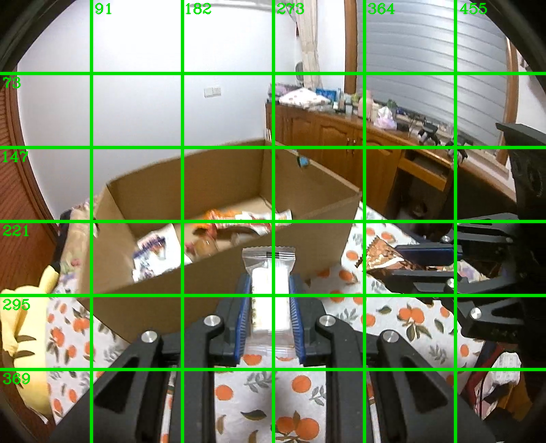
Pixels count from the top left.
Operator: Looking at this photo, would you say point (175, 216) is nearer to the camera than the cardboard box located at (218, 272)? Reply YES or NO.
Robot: NO.
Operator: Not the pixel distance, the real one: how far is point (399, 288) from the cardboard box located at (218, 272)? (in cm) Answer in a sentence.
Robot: The estimated distance from the cardboard box located at (218, 272) to point (399, 288) is 14.0 cm.
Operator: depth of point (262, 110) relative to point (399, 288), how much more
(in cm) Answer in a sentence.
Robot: Point (262, 110) sits deeper in the scene than point (399, 288), by 191.0 cm.
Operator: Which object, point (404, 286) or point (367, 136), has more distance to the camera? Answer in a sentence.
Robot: Measured from the camera, the farther of point (404, 286) and point (367, 136) is point (367, 136).
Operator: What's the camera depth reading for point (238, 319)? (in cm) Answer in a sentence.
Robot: Point (238, 319) has a depth from the camera of 8.0 cm.
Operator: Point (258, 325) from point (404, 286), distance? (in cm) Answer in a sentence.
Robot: Point (404, 286) lies at a distance from point (258, 325) of about 9.8 cm.
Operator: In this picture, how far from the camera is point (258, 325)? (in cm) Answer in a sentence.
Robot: The scene depth at point (258, 325) is 10.1 cm.
